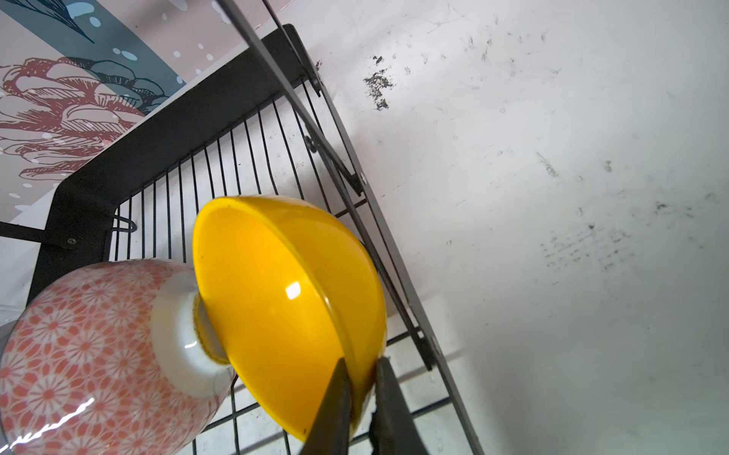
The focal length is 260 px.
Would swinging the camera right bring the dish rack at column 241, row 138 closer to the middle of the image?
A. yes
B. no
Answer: B.
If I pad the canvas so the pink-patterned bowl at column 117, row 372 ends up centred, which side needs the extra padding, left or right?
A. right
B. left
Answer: B.
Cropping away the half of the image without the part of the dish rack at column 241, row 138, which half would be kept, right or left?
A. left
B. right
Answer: A.
